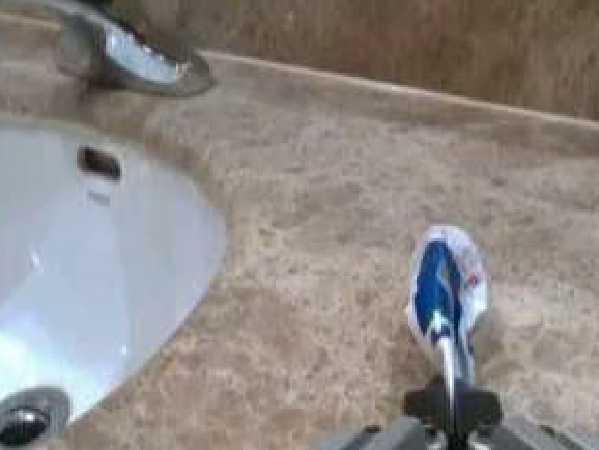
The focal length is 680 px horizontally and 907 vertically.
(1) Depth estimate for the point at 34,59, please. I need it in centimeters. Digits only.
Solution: 62.4
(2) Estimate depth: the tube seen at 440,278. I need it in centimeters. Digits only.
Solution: 23.7
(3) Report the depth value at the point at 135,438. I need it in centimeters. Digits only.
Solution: 24.9
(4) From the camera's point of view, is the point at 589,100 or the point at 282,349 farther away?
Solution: point at 589,100
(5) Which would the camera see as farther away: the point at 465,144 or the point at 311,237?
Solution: point at 465,144
